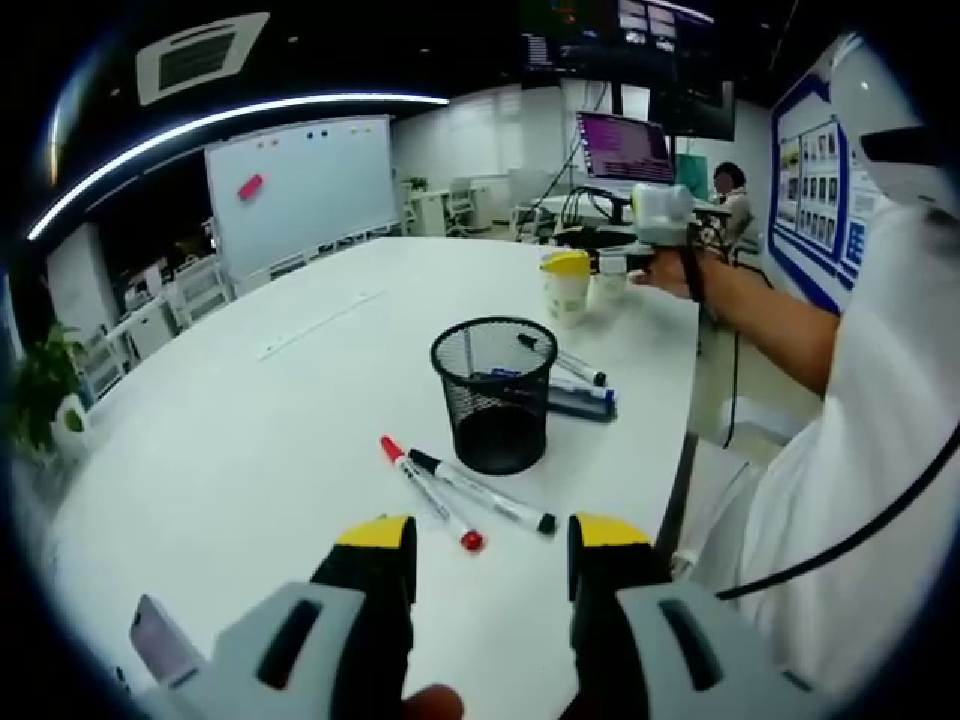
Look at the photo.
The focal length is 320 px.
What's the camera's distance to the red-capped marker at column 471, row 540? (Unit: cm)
about 18.9 cm
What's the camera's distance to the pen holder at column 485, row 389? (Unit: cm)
about 19.2 cm
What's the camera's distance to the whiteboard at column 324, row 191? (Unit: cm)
about 110.7 cm
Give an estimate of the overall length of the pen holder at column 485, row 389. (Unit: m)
about 0.128 m
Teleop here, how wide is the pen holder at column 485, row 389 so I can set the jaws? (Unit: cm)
about 7.1 cm
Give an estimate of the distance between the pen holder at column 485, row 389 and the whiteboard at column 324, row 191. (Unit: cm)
about 141.7 cm
